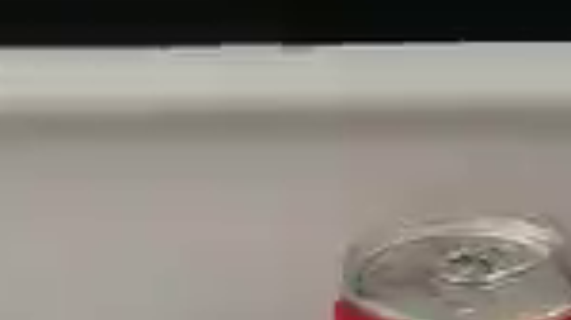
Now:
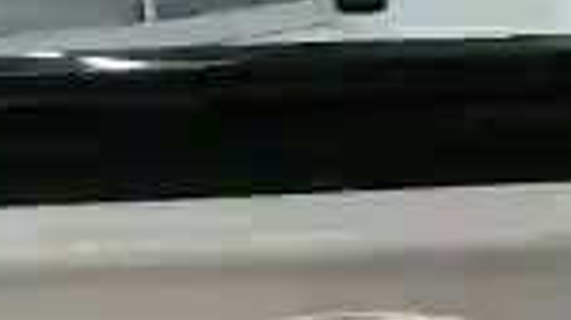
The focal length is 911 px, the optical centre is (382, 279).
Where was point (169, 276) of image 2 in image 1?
[421, 124]
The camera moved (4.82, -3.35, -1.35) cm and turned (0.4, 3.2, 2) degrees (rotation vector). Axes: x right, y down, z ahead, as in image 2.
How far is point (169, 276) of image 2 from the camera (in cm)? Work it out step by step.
In image 1: (421, 124)
Lens distortion: small
Corrected for the turn = (421, 124) rotated by (-0.4, -3.2, -2) degrees = (365, 130)
Shift in x = 365 - 169 = 196 px
Pixels from centre = 365 - 382 = -17 px
Depth = (focal length * move right - pixels from centre * move ahead) / shift = (911 * 4.82 - (-17) * (-1.35)) / 196 = (4391.02 - 22.95) / 196 = 4368.07 / 196 = 22.3 cm
